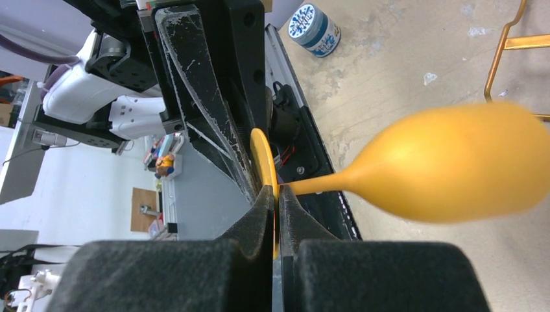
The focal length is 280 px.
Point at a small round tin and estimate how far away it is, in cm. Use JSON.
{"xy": [314, 30], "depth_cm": 45.6}
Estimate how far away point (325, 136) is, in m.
0.47
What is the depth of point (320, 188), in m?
0.17
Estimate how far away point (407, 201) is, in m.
0.16
